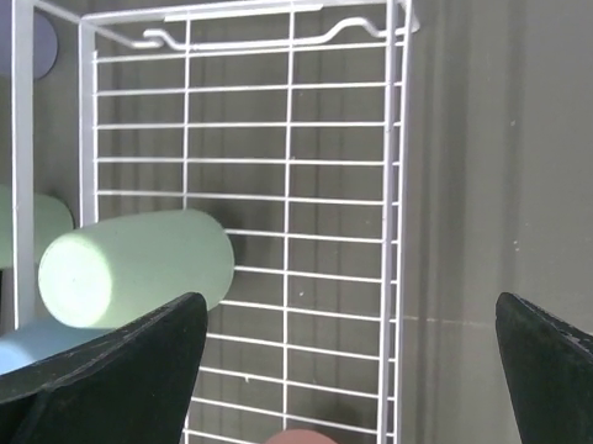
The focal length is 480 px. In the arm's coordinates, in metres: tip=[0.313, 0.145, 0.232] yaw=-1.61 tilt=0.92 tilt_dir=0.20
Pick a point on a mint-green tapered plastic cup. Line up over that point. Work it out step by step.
Mint-green tapered plastic cup: at (111, 270)
Spot straight below the gripper: (440, 267)
Offset right in the picture ≈ -0.159 m
Offset up in the picture ≈ 0.002 m
Picture right, in the arm's axes = (cos(yaw), sin(yaw)) = (cos(-1.61), sin(-1.61)) = (-0.039, -0.999)
Picture up, in the arm's axes = (-sin(yaw), cos(yaw)) = (0.999, -0.039)
Move = offset right × picture right + offset up × picture up = -0.159 × (-0.039, -0.999) + 0.002 × (0.999, -0.039) = (0.008, 0.159) m
New position = tip + move = (0.313, 0.145) + (0.008, 0.159) = (0.321, 0.304) m
Length of the move = √(0.008² + 0.159²) = 0.159 m
Lined up before moving (within 0.02 m)? 0.159 ≥ 0.02, so no
